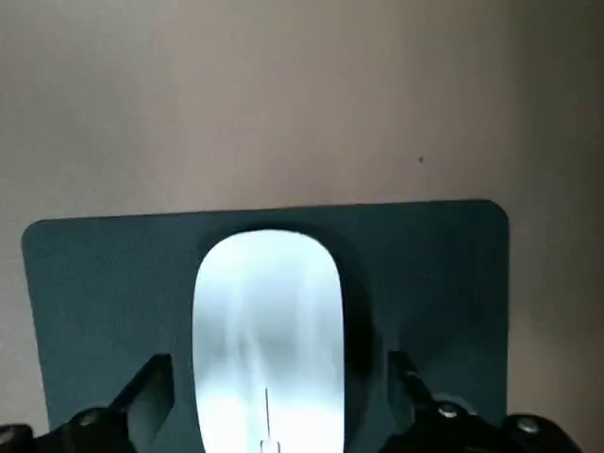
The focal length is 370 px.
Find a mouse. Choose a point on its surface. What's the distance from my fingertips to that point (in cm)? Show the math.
Where the fingertips would meet: pixel (283, 356), depth: about 15.6 cm
Mouse: pixel (267, 321), depth: about 14.0 cm
Ahead = object depth - fingertip depth = 14.0 - 15.6 = -1.6 cm
Right of the fingertips: about -0.5 cm
Down from the fingertips: about -1.9 cm
Straight-line distance = sqrt(ahead^2 + right^2 + down^2) = sqrt((-1.6)^2 + (-0.5)^2 + (-1.9)^2) = 2.5 cm
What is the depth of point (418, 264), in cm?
15.1
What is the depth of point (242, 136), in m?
0.151
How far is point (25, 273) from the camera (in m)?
0.165
